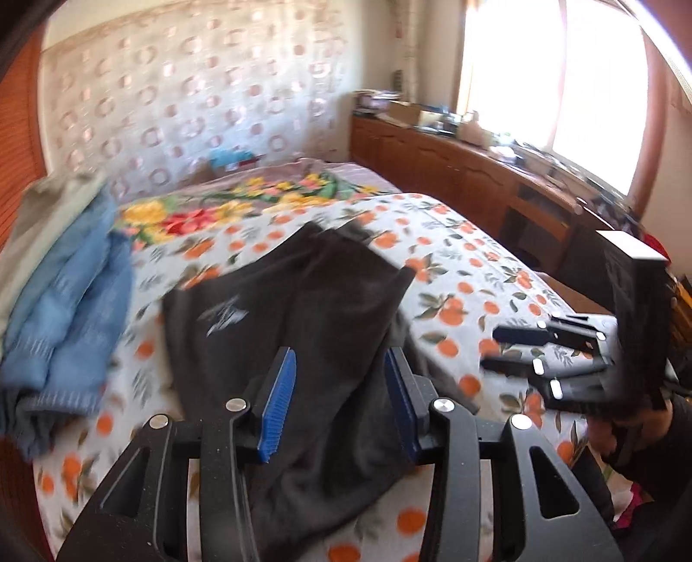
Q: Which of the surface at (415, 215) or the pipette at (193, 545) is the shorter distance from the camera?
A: I don't see the pipette anywhere in the frame.
Q: Check whether the camera can see a small pale logo. Yes or no?
A: Yes.
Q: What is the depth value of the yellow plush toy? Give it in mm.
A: I can't answer that: there isn't a yellow plush toy in the photo.
Q: At which pixel can you see a floral blanket, and how far away, in mm?
A: (225, 207), 961 millimetres
Q: Order the surface at (258, 120) and the surface at (208, 351) by distance to the camera: which is closest?
A: The surface at (208, 351) is closer to the camera.
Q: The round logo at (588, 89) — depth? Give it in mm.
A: This photo doesn't show any round logo.
